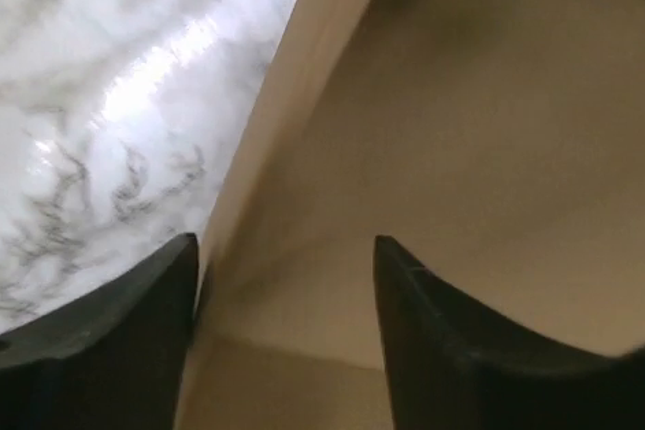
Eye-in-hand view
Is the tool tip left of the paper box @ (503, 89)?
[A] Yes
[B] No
A
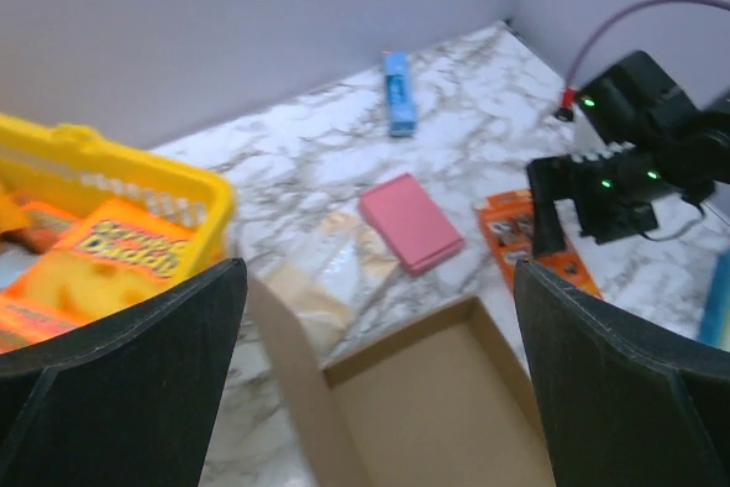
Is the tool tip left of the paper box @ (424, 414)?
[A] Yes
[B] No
A
